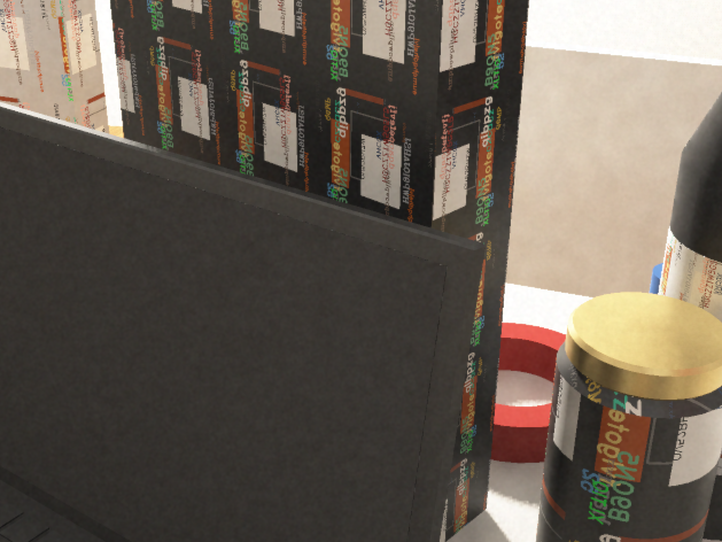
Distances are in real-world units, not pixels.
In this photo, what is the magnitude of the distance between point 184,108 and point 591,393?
0.233 metres

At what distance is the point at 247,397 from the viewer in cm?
39.3

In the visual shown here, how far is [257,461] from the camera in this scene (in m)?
0.397

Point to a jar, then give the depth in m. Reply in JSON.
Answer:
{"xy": [635, 423], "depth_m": 0.395}

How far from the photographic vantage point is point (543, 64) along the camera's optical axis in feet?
2.820

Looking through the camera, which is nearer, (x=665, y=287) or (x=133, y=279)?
(x=133, y=279)

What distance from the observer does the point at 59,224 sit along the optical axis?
0.439 m

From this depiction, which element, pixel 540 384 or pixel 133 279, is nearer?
pixel 133 279

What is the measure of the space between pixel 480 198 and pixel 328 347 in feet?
0.316

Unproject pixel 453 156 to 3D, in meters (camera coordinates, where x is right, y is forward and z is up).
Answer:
(0.037, 0.385, 0.045)

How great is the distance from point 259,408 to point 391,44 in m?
0.150

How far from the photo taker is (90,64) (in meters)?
1.657

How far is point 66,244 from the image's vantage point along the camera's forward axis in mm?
439

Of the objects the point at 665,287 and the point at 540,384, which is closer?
the point at 665,287

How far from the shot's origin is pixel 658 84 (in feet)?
2.730

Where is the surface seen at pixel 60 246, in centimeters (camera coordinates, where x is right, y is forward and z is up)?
(-13.3, 44.1, 1.1)

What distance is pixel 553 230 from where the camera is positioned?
92.2 centimetres

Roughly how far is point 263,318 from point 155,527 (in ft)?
0.418
